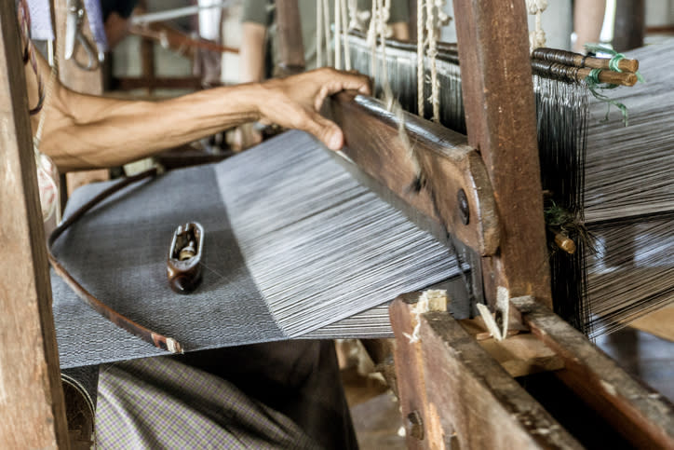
1. Please estimate how far the dark wooden plank at (x=434, y=162) lies from the wooden dowel at (x=583, y=60). (in feet)
0.8
